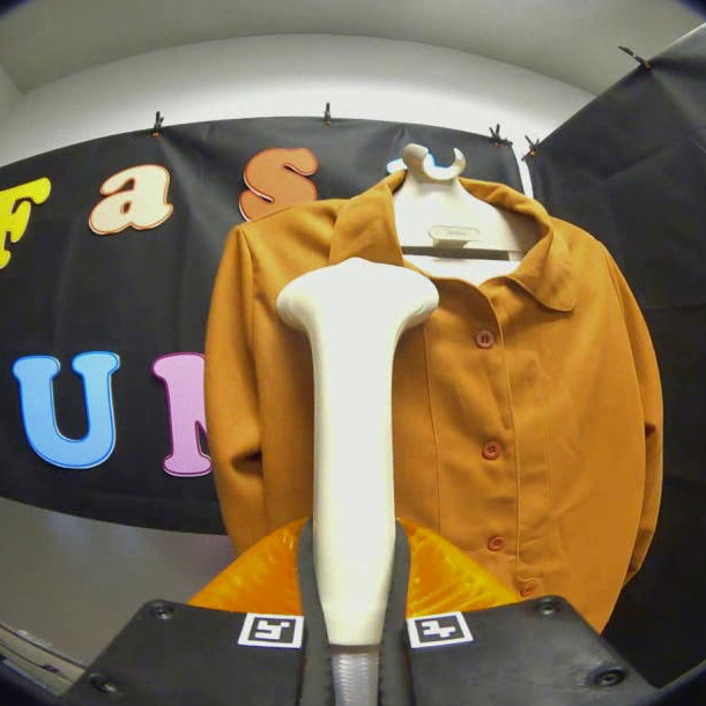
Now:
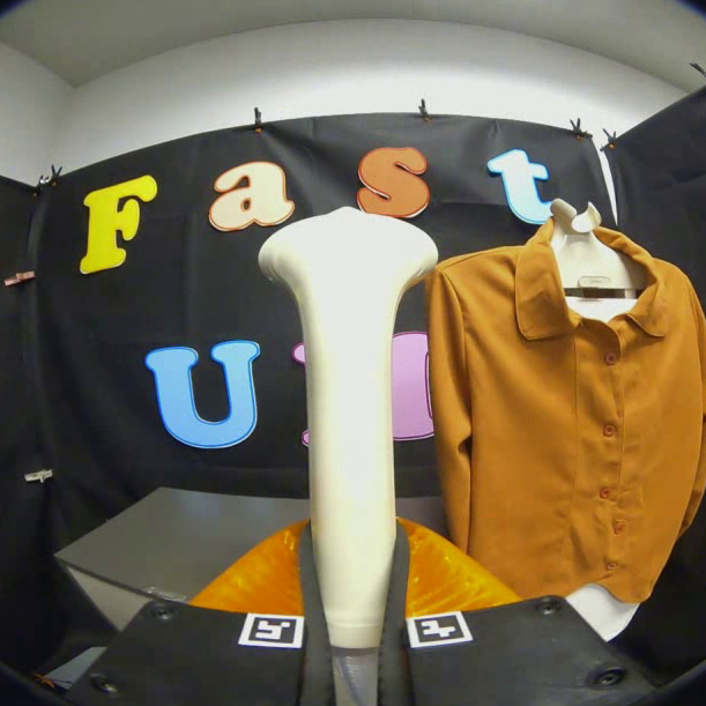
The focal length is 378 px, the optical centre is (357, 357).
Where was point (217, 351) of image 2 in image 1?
[78, 362]
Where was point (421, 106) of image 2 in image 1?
[325, 110]
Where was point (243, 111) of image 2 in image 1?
[147, 115]
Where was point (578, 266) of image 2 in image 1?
[431, 217]
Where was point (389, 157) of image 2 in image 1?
[279, 158]
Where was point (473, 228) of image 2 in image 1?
hidden
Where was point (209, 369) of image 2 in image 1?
[70, 381]
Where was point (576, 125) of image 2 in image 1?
[494, 132]
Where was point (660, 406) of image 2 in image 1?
[575, 410]
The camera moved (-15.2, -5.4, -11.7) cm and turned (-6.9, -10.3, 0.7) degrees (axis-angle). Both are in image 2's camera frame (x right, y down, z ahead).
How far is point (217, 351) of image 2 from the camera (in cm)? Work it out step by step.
Match in image 1: (78, 362)
Lens distortion: too large to triangulate
Depth by eye ≈ 91.4 cm
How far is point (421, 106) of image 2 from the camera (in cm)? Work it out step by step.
Match in image 1: (325, 110)
Lens distortion: too large to triangulate
Depth by eye ≈ 92.9 cm
